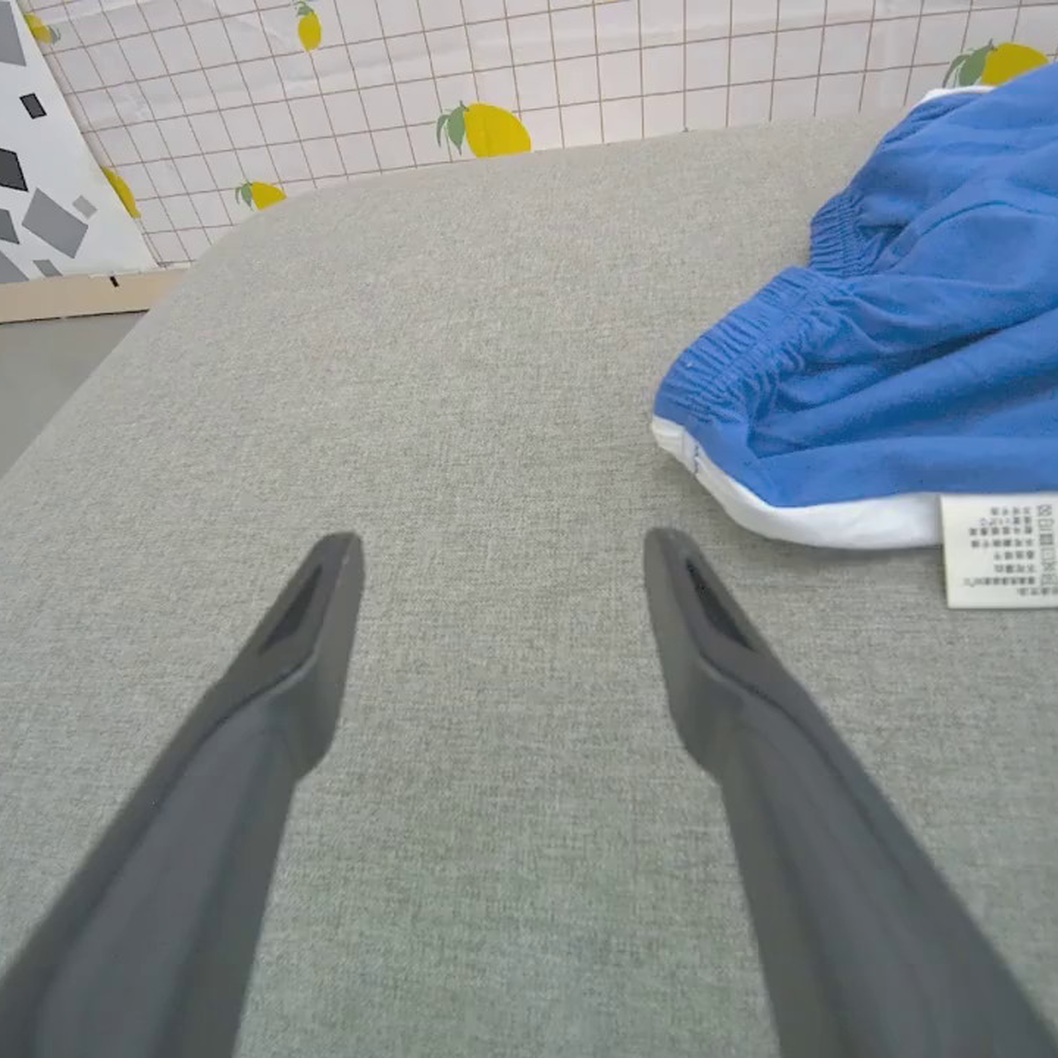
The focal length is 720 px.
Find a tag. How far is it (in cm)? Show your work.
Position in the image: (1008, 548)
Endpoints: (1007, 497), (1007, 609)
Size in pixels = 609 − 497 = 112 px
Real size ≈ 2.7 cm
Depth = focal length × real size ÷ size in pixels = 720 × 2.7 ÷ 112 = 17.4 cm
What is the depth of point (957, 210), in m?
0.21
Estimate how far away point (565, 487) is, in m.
0.22
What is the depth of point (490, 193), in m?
0.39
